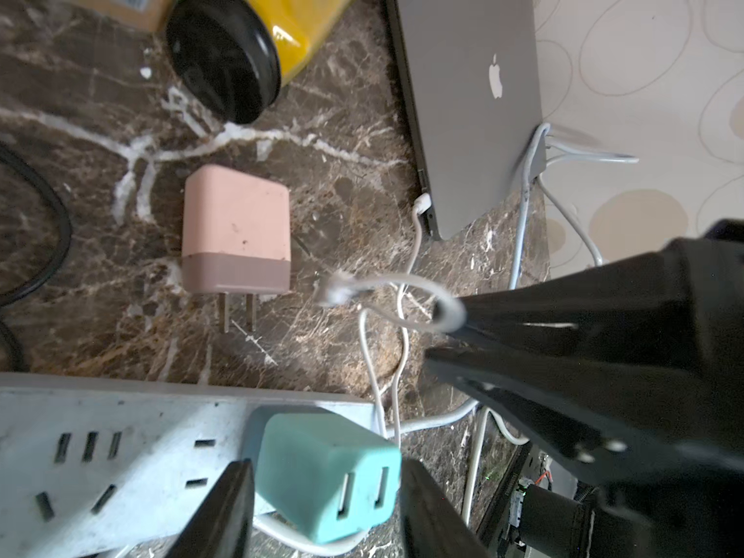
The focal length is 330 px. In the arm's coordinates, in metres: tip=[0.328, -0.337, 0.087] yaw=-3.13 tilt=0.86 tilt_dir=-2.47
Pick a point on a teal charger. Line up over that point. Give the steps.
Teal charger: at (326, 470)
Where the gripper would land: (315, 472)
Gap right in the picture ≈ 0.002 m
Gap up in the picture ≈ 0.001 m
Picture right, in the arm's axes = (cos(yaw), sin(yaw)) = (cos(-3.13), sin(-3.13)) = (-1.000, -0.012)
Picture up, in the arm's axes = (-sin(yaw), cos(yaw)) = (0.012, -1.000)
Move = gap right * picture right + gap up * picture up = 0.002 * (-1.000, -0.012) + 0.001 * (0.012, -1.000) = (-0.002, -0.001) m
Target = tip + move = (0.328, -0.337) + (-0.002, -0.001) = (0.326, -0.338) m
Distance to move = sqrt((-0.002)^2 + (-0.001)^2) = 0.002 m
Lined up before moving (within 0.02 m)? 0.002 < 0.02, so yes
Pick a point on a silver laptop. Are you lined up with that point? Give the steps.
Silver laptop: at (463, 43)
Where the gripper would land: (315, 472)
Gap right in the picture ≈ 0.213 m
Gap up in the picture ≈ 0.252 m
Picture right, in the arm's axes = (cos(yaw), sin(yaw)) = (cos(-3.13), sin(-3.13)) = (-1.000, -0.012)
Picture up, in the arm's axes = (-sin(yaw), cos(yaw)) = (0.012, -1.000)
Move = gap right * picture right + gap up * picture up = 0.213 * (-1.000, -0.012) + 0.252 * (0.012, -1.000) = (-0.210, -0.255) m
Target = tip + move = (0.328, -0.337) + (-0.210, -0.255) = (0.118, -0.592) m
Distance to move = sqrt((-0.210)^2 + (-0.255)^2) = 0.330 m
Lined up (within 0.02 m)? 0.330 >= 0.02, so no
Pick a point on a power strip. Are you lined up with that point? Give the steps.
Power strip: at (76, 468)
Where the gripper would land: (315, 472)
Gap right in the picture ≈ -0.054 m
Gap up in the picture ≈ 0.005 m
Picture right, in the arm's axes = (cos(yaw), sin(yaw)) = (cos(-3.13), sin(-3.13)) = (-1.000, -0.012)
Picture up, in the arm's axes = (-sin(yaw), cos(yaw)) = (0.012, -1.000)
Move = gap right * picture right + gap up * picture up = -0.054 * (-1.000, -0.012) + 0.005 * (0.012, -1.000) = (0.054, -0.004) m
Target = tip + move = (0.328, -0.337) + (0.054, -0.004) = (0.382, -0.341) m
Distance to move = sqrt(0.054^2 + (-0.004)^2) = 0.054 m
Lined up (within 0.02 m)? 0.054 >= 0.02, so no
